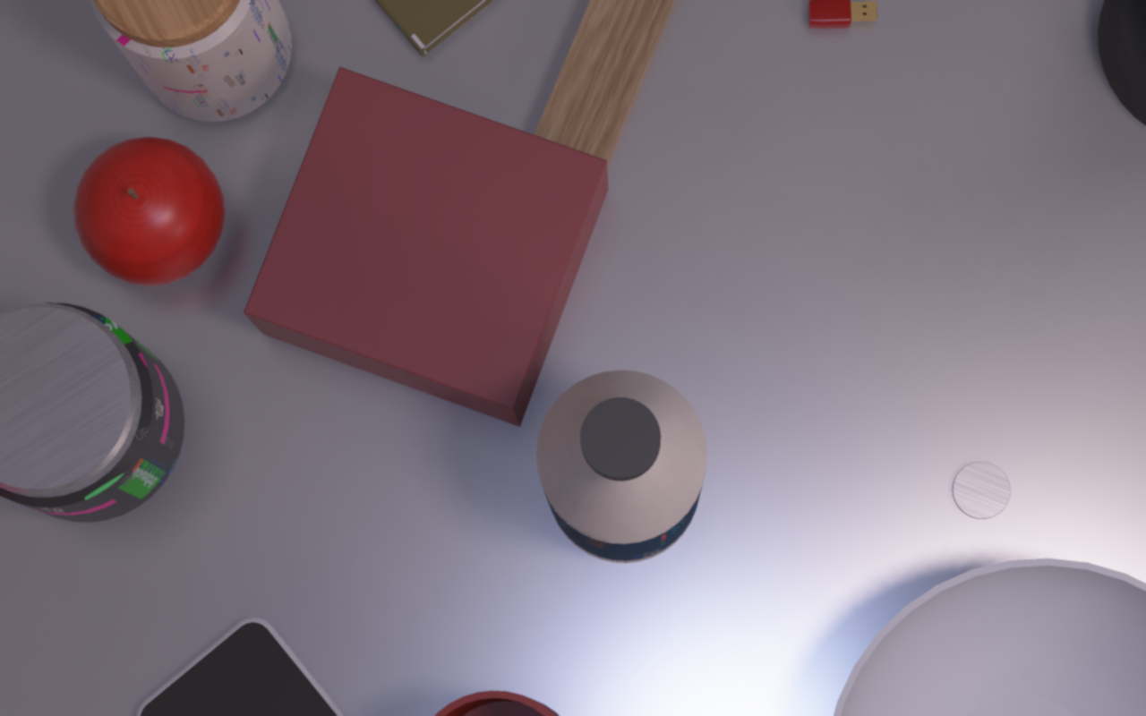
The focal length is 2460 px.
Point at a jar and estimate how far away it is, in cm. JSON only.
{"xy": [82, 414], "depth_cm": 100.2}
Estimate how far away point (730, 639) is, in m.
1.08
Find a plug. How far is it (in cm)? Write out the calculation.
Position in the image: (840, 13)
Edge pixels: (808, 14), (876, 14)
Apparent size = 876 − 808 = 68 px
True size ≈ 3.1 cm
Distance = focal length × true size ÷ apparent size = 2460 × 3.1 ÷ 68 = 112.1 cm
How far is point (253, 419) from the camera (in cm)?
109.9
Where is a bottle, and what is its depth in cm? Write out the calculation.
Position in the image: (622, 464)
Edge pixels: (538, 446), (702, 485)
Apparent size = √((702 − 538)² + (485 − 446)²) = 169 px
True size ≈ 6.6 cm
Distance = focal length × true size ÷ apparent size = 2460 × 6.6 ÷ 169 = 96.1 cm
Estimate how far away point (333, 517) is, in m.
1.09
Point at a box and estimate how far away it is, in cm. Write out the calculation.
Position in the image: (429, 246)
Edge pixels: (289, 194), (567, 295)
Apparent size = √((567 − 289)² + (295 − 194)²) = 296 px
True size ≈ 12.7 cm
Distance = focal length × true size ÷ apparent size = 2460 × 12.7 ÷ 296 = 105.5 cm
